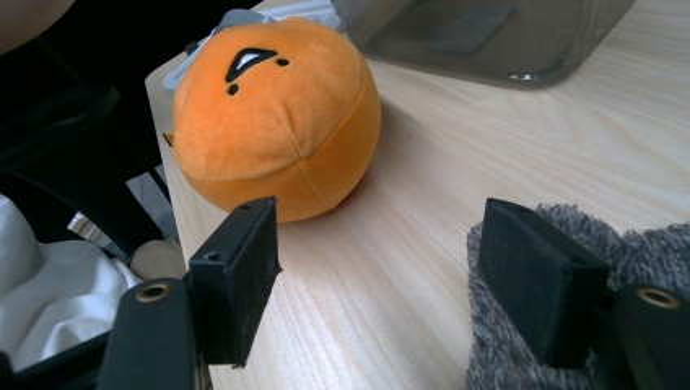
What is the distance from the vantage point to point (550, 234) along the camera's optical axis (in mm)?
77

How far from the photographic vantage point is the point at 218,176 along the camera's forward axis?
0.170m

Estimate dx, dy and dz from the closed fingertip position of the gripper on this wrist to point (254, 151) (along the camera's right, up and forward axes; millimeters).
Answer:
(-50, 26, 49)

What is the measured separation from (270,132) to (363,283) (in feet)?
0.296

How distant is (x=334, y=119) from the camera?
0.553 ft

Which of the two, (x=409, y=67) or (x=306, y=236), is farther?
(x=409, y=67)

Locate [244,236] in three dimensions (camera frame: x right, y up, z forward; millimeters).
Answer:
(-22, -9, 79)

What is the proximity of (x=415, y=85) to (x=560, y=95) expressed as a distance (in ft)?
0.330

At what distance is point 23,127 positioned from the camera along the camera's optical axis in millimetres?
380

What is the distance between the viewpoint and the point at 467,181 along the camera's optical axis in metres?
0.202

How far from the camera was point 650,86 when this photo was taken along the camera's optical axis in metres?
0.196

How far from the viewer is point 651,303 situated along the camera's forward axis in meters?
0.060

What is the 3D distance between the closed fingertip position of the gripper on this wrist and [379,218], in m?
0.097

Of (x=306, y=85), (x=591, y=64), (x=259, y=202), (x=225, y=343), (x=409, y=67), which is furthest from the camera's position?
(x=409, y=67)

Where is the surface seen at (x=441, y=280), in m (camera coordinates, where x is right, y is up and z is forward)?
(0.047, -0.042, 0.171)

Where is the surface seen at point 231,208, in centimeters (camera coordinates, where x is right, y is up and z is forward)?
(-5.9, -0.7, 18.5)

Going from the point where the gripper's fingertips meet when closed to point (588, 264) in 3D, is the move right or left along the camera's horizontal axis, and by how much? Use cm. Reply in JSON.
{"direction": "right", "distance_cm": 3.6}

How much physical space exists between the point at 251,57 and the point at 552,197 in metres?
0.164

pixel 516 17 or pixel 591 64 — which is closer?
pixel 516 17

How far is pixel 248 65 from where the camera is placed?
16.6 centimetres

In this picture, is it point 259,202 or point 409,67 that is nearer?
point 259,202

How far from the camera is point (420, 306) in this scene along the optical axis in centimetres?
16.7

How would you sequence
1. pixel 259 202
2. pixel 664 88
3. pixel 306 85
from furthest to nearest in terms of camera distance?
pixel 664 88 > pixel 306 85 > pixel 259 202

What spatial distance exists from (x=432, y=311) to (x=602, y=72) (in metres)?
0.182

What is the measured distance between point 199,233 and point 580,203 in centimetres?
23.9

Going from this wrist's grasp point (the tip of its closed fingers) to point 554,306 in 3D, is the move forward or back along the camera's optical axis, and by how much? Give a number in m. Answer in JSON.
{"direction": "back", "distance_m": 0.044}

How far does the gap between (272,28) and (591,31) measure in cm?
18.3
